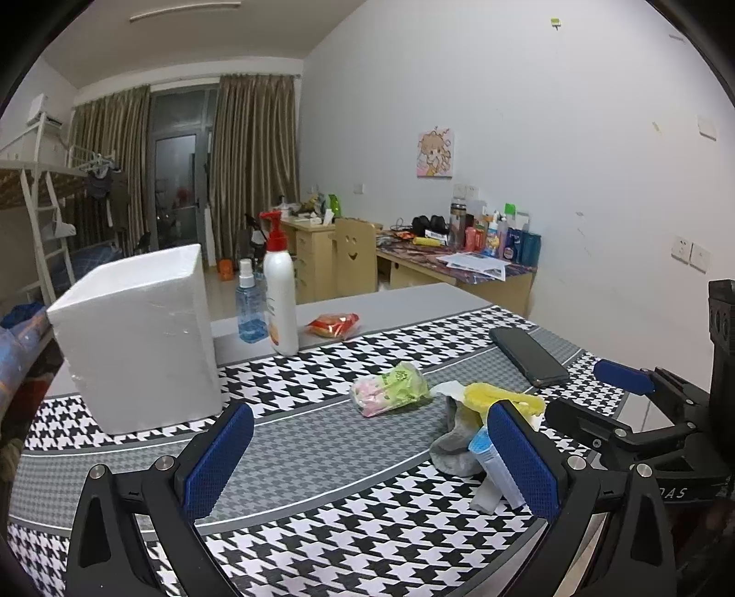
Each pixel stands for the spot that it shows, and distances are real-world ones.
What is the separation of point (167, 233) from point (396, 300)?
3719 millimetres

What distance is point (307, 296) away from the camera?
212.2 centimetres

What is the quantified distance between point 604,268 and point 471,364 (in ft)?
3.036

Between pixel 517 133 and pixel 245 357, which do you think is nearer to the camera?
pixel 245 357

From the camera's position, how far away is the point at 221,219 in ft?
10.147

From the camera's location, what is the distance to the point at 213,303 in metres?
2.427

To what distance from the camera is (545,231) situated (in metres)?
1.016

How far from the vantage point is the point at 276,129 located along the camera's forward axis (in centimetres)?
298.4

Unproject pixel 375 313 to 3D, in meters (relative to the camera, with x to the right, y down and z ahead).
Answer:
(0.011, -0.012, 0.541)

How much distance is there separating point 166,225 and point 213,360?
3774mm

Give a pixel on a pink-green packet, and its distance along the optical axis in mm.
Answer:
(390, 388), 297 mm

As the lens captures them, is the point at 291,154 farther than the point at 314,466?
Yes

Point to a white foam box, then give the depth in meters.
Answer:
(137,340), 0.194 meters

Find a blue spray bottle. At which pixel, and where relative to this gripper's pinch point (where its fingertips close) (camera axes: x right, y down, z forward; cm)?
[251,304], offset (-17.9, -5.9, 27.0)

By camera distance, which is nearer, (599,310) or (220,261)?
(599,310)

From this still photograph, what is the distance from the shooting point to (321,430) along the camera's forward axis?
271mm

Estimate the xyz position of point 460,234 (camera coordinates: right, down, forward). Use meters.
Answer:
(0.429, -0.405, 1.251)

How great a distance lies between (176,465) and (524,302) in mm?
1332

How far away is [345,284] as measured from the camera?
4.689 ft

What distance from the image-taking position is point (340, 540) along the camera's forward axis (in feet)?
0.536

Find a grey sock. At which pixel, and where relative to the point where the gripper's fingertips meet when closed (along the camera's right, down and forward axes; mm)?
(453, 443), offset (72, 71, 89)

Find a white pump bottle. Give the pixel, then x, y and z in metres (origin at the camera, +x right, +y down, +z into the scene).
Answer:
(279,293), at (-0.116, -0.034, 0.352)

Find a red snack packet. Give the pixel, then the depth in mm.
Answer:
(332, 324), 443 mm
